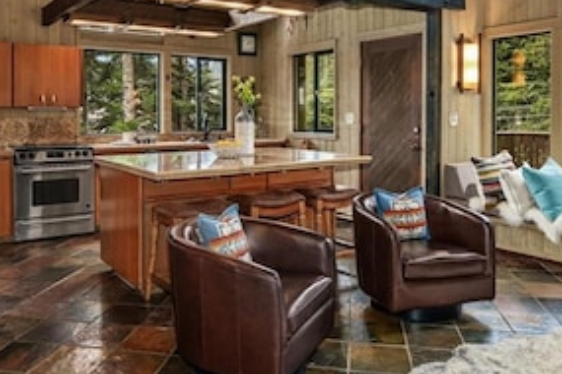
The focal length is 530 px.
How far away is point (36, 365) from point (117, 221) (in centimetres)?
147

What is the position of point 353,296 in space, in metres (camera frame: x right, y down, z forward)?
(0.54, 0.79, 4.15)

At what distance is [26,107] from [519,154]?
5.66 metres

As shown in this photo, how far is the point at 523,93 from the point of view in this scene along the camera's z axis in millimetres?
5821

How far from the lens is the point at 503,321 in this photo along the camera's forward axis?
371 cm

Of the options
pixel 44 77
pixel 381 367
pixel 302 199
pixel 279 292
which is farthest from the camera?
pixel 44 77

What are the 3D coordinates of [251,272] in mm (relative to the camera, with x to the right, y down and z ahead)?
(-147, 387, 2573)

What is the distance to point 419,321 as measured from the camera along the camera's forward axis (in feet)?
12.0

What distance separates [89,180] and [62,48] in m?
1.63

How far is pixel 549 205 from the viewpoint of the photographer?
4.87 meters

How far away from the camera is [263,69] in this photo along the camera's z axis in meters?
8.40

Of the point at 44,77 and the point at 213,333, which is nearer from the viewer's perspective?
the point at 213,333

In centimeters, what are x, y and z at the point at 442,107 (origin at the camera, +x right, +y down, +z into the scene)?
(176, -91, 578)

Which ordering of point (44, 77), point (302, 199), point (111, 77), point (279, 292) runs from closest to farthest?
point (279, 292) < point (302, 199) < point (44, 77) < point (111, 77)

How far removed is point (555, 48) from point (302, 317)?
14.0 ft

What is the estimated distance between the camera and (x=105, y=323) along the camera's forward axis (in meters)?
3.55

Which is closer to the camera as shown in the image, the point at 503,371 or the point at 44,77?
the point at 503,371

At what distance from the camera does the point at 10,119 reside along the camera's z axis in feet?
19.9

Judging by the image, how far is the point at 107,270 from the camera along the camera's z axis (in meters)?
4.59

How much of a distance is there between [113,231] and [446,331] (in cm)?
262

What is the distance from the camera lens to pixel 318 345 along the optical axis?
313cm

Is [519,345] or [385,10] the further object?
[385,10]

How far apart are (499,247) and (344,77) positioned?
2903 mm
